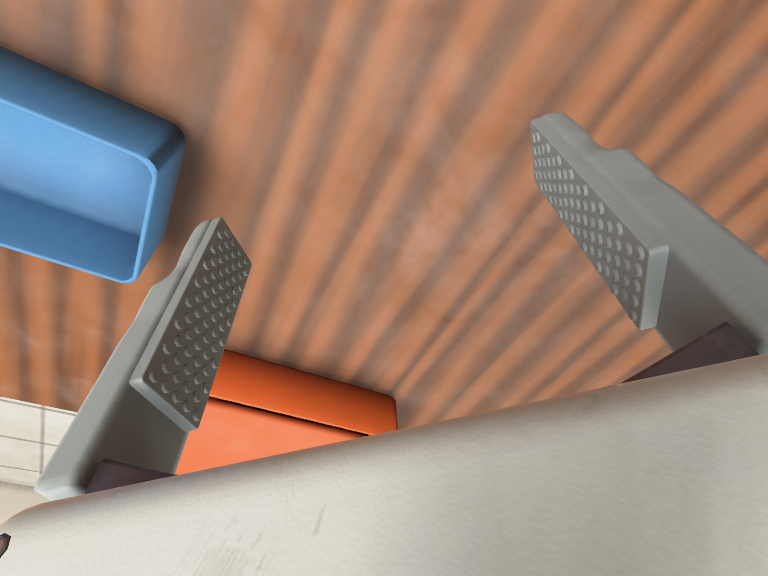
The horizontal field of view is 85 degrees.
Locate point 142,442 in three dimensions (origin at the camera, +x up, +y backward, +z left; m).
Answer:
(-0.034, -0.092, 0.053)

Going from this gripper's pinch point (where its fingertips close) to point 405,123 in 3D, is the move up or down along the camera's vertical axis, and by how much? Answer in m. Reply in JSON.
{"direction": "up", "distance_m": 0.067}

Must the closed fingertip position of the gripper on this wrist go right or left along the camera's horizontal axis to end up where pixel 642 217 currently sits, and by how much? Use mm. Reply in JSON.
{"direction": "right", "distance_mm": 53}

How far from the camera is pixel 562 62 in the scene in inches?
9.04

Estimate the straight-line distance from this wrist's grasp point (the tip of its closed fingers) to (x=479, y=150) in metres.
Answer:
0.144

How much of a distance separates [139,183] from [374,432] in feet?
0.884

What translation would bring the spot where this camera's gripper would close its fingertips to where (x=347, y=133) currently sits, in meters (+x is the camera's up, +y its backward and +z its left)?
(0.062, -0.107, 0.019)

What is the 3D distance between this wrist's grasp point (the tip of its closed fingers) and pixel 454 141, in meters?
0.135

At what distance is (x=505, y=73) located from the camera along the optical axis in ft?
0.761

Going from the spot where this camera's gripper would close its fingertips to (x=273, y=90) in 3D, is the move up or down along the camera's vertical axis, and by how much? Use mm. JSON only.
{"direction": "up", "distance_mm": 80}

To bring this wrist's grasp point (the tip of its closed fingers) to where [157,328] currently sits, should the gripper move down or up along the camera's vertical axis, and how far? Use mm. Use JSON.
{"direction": "down", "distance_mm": 40}

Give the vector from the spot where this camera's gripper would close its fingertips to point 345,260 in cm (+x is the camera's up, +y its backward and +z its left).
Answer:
(-1.0, -16.8, 2.6)

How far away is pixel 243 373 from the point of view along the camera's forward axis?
0.356 metres

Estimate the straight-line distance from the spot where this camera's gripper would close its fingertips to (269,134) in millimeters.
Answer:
138

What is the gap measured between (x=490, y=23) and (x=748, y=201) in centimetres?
22.7

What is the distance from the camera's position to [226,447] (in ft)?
1.196

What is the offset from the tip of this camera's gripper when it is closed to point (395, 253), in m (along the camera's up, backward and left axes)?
(-0.005, -0.166, -0.011)

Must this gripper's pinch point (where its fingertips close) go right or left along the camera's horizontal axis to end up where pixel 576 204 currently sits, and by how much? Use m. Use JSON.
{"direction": "right", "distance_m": 0.050}

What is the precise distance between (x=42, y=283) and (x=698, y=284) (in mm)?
392

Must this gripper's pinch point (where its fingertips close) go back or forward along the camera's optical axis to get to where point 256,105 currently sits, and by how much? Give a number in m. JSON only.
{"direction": "forward", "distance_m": 0.094}
